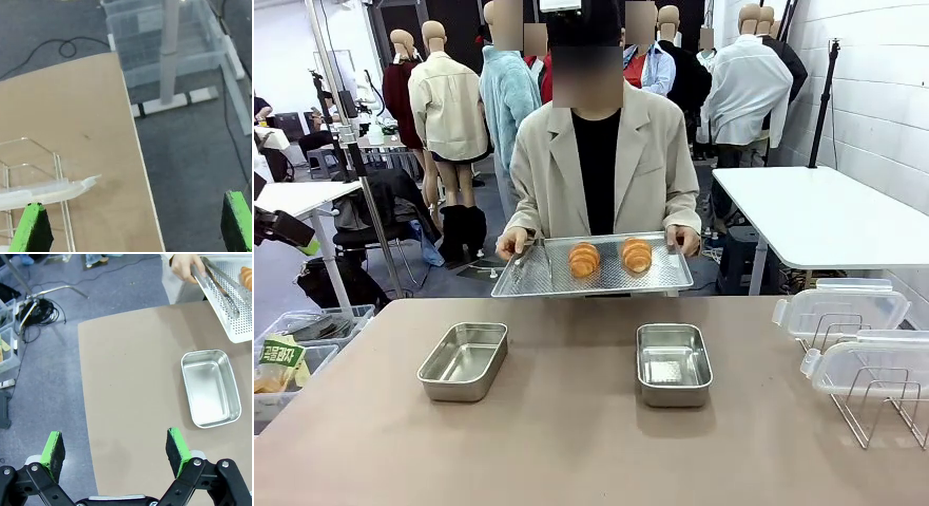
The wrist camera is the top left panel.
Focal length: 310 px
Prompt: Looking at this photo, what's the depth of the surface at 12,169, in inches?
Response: It's about 17.7 in away.

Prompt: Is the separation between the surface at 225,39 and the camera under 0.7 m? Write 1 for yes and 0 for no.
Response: 0

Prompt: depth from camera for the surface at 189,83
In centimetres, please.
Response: The camera is 146.2 cm from the surface at 189,83.

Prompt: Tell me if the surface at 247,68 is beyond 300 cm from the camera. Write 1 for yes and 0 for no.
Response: 0

